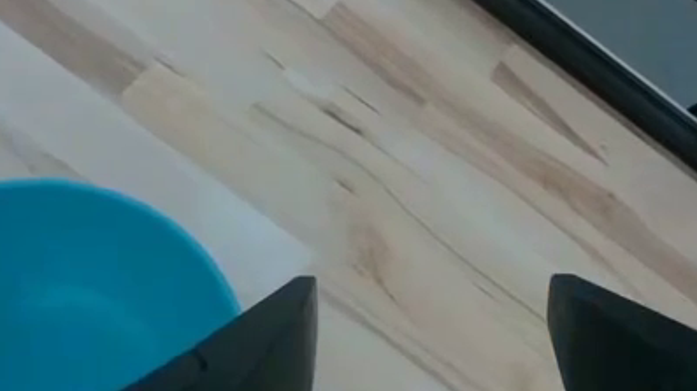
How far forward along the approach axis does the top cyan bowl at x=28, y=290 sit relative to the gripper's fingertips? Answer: About 119 mm
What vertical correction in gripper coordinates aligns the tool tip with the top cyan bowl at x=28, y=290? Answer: 68 mm down
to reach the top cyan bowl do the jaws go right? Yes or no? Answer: No
